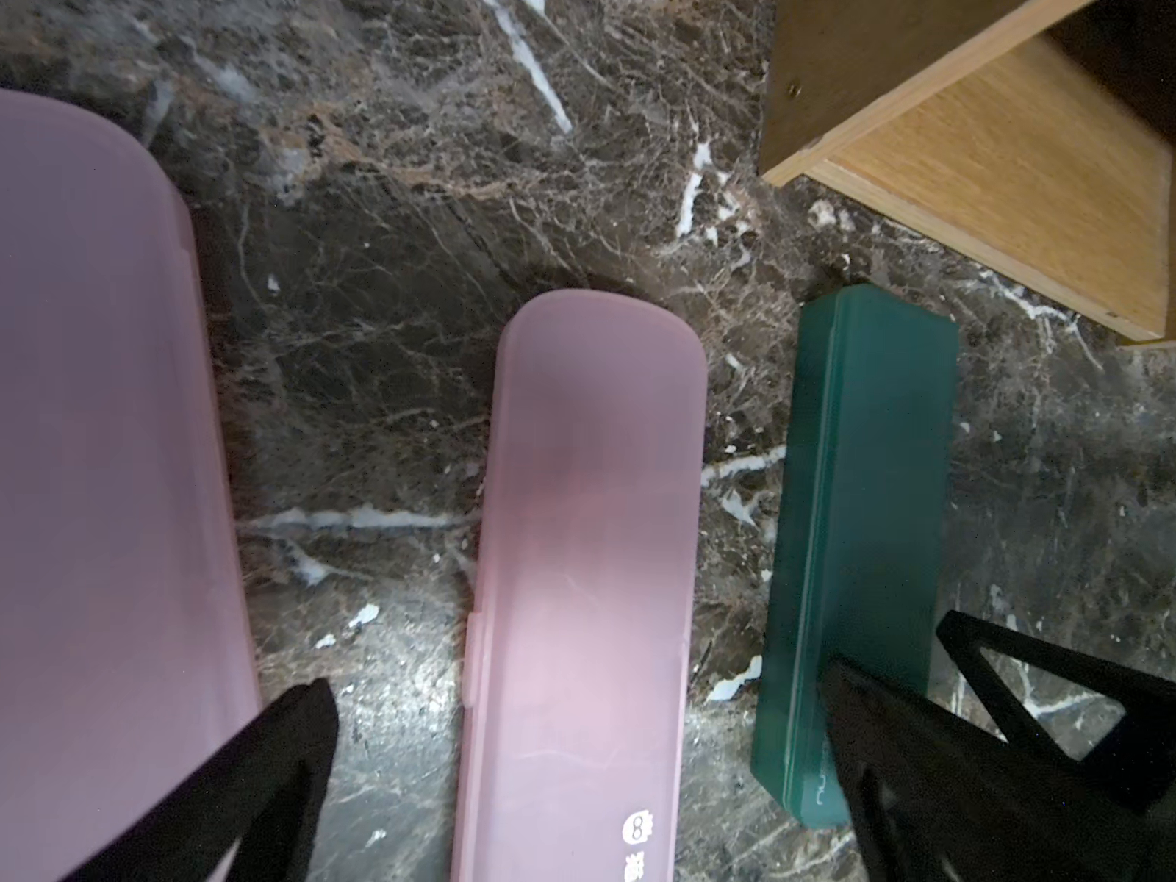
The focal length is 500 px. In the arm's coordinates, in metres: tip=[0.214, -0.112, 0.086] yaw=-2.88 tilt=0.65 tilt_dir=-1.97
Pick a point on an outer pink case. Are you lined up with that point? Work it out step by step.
Outer pink case: pixel (581, 619)
Going straight down, the gripper lands at: (509, 615)
Error right in the picture ≈ 0.023 m
Error up in the picture ≈ -0.005 m
Picture right, in the arm's axes = (cos(yaw), sin(yaw)) = (cos(-2.88), sin(-2.88)) = (-0.966, -0.259)
Picture up, in the arm's axes = (-sin(yaw), cos(yaw)) = (0.259, -0.966)
Move = error right × picture right + error up × picture up = 0.023 × (-0.966, -0.259) + (-0.005) × (0.259, -0.966) = (-0.024, -0.001) m
New position = tip + move = (0.214, -0.112) + (-0.024, -0.001) = (0.190, -0.113) m
Length of the move = √((-0.024)² + (-0.001)²) = 0.024 m
Lined up (within 0.02 m)? 0.024 ≥ 0.02, so no
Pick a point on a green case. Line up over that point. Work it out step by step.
Green case: pixel (875, 362)
Going straight down, the gripper lands at: (509, 615)
Error right in the picture ≈ 0.149 m
Error up in the picture ≈ 0.077 m
Picture right, in the arm's axes = (cos(yaw), sin(yaw)) = (cos(-2.88), sin(-2.88)) = (-0.966, -0.259)
Picture up, in the arm's axes = (-sin(yaw), cos(yaw)) = (0.259, -0.966)
Move = error right × picture right + error up × picture up = 0.149 × (-0.966, -0.259) + 0.077 × (0.259, -0.966) = (-0.124, -0.113) m
New position = tip + move = (0.214, -0.112) + (-0.124, -0.113) = (0.090, -0.225) m
Length of the move = √((-0.124)² + (-0.113)²) = 0.168 m
Lined up already (within 0.02 m)? 0.168 ≥ 0.02, so no
